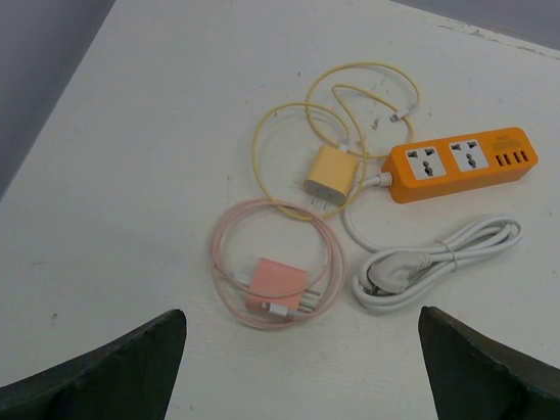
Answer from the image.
Operator: If the wrist camera rolled 180 degrees about its lens axis, on which side of the orange socket strip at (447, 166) would the yellow plug appear, right or left?
Robot: right
Operator: Cutting the photo along a vertical line between the yellow plug and the orange socket strip, which half, left or right, would the orange socket strip end up in?
Robot: right
